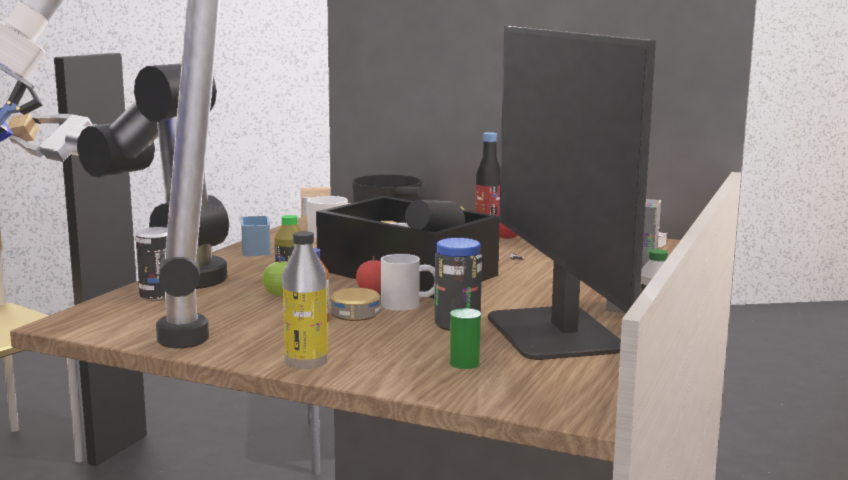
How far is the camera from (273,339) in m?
1.557

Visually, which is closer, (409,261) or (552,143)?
(552,143)

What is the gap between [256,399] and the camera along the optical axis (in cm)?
368.6

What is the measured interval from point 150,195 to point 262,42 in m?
0.837

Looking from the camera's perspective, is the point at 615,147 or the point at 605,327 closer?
the point at 615,147

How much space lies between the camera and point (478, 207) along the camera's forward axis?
223.8cm

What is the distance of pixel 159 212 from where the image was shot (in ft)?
5.942

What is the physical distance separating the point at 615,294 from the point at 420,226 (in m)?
0.573

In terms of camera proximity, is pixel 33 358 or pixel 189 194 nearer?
pixel 189 194

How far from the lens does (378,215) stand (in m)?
2.054

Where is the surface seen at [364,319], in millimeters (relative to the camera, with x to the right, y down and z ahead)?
(-100, 134, 1649)

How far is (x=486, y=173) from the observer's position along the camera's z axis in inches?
87.03

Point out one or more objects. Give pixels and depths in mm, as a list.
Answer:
- mug [402,282]: 1692 mm
- monitor [575,178]: 1458 mm

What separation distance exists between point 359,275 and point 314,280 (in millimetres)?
369

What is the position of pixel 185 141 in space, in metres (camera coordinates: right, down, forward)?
(-0.355, -0.146, 1.457)

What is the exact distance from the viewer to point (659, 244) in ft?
7.044

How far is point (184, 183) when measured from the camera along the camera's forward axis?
57.87 inches

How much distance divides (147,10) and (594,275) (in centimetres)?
324.2
